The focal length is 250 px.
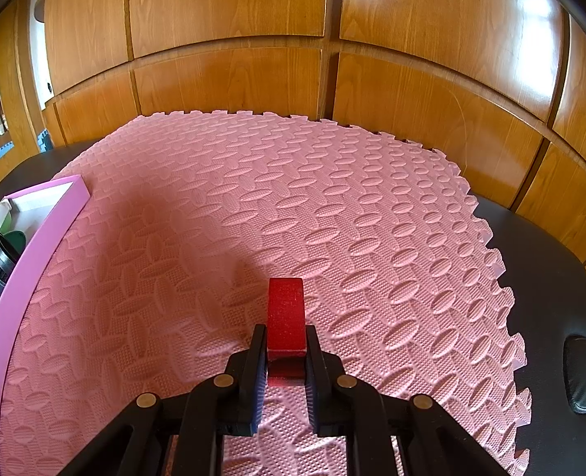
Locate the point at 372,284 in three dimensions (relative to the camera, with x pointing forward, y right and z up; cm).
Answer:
(15.4, 5.1, -2.9)

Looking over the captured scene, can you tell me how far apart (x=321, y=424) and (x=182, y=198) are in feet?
0.657

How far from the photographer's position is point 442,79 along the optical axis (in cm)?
26.7

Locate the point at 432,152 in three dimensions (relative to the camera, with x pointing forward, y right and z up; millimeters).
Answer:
(329, 212, 135)

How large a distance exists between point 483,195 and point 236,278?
17.71 inches

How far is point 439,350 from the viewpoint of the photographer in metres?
0.121

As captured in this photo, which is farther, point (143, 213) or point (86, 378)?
point (143, 213)

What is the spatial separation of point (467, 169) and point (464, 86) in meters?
0.145

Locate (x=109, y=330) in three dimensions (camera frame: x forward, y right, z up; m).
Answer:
(0.114, -0.111, -0.052)

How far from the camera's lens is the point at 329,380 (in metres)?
0.076

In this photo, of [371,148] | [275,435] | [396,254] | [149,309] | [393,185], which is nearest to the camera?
[275,435]

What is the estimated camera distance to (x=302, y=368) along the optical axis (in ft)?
0.315

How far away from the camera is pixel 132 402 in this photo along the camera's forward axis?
55 millimetres

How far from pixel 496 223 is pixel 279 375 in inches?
12.16

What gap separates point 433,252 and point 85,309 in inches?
10.22

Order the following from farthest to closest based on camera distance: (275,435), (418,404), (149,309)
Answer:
1. (149,309)
2. (275,435)
3. (418,404)

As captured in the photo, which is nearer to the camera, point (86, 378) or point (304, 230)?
point (86, 378)

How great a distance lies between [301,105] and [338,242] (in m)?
0.286

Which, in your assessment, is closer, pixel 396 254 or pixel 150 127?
pixel 396 254

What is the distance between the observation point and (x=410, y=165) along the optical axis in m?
0.282

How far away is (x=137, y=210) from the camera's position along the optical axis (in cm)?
19.2

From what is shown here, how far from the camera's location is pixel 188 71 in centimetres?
34.6

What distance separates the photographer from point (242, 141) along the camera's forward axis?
0.290m
